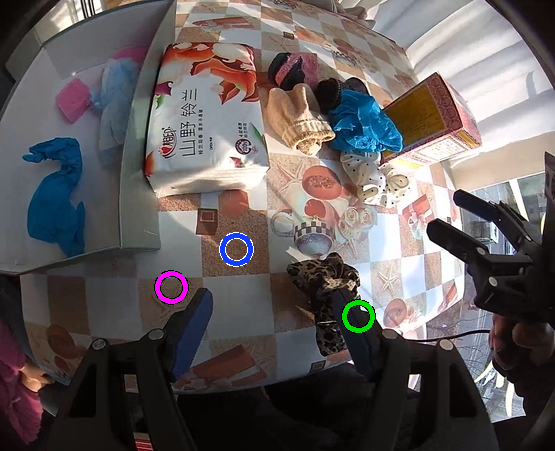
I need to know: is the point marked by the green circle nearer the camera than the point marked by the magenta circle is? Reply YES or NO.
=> YES
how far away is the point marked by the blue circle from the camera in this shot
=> approximately 20.2 centimetres
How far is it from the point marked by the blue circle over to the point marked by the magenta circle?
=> approximately 7.3 centimetres
